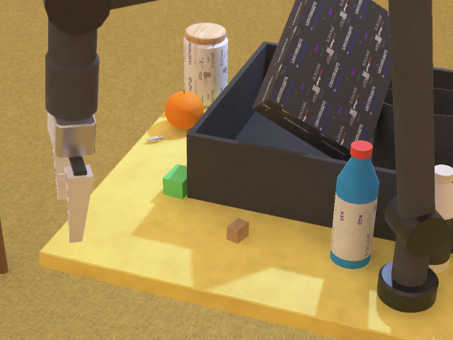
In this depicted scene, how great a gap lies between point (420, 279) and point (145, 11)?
3.478 metres

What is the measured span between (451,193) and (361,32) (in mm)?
345

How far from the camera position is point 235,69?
12.729ft

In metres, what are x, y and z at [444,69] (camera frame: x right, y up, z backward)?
(0.402, 0.184, -1.601)

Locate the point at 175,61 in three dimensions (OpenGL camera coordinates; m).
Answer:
(-0.230, 0.493, -3.951)

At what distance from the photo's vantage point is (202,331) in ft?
7.942

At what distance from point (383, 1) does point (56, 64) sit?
3.969 metres

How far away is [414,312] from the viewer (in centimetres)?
119.9

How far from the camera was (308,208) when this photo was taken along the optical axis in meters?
1.373

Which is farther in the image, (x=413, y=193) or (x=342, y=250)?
(x=342, y=250)

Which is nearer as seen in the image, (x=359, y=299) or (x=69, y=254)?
(x=359, y=299)

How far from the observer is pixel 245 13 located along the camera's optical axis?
175.73 inches

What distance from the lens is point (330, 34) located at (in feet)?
4.598

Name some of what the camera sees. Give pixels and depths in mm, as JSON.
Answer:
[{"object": "bottle", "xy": [354, 209], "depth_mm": 1232}, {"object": "block", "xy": [175, 182], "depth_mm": 1429}]

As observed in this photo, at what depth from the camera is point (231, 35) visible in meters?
4.216

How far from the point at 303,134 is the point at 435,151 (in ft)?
0.697

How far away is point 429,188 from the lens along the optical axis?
1114 millimetres

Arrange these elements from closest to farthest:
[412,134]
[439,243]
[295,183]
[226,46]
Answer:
[412,134], [439,243], [295,183], [226,46]
